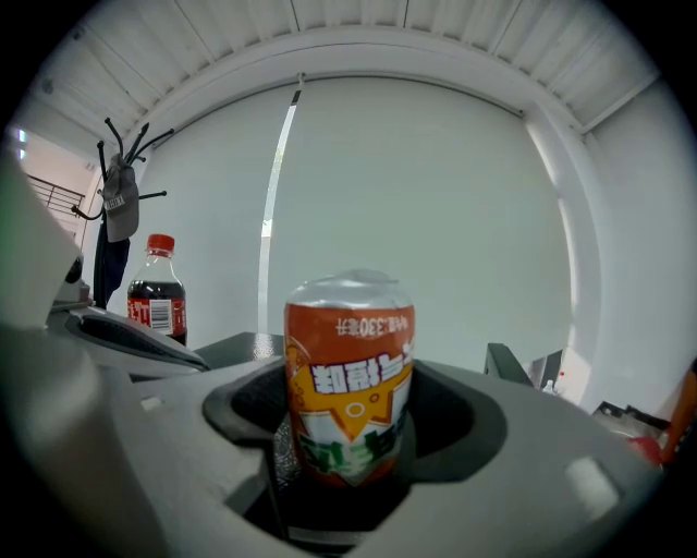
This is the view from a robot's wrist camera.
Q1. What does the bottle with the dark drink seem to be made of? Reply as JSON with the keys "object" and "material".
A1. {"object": "bottle", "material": "clear plastic"}

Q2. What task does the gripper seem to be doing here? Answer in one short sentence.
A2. It seems to be grasping or handling a drink can.

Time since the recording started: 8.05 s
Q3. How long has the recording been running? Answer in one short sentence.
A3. The recording has been running for 8.05 seconds.

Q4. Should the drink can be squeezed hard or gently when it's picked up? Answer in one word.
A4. Gently

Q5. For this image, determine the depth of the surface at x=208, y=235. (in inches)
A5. About 25.1 inches.

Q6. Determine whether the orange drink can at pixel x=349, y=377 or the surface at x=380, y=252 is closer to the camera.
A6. The orange drink can at pixel x=349, y=377.

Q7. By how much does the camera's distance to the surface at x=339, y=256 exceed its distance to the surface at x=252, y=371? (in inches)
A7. About 21.3 inches.

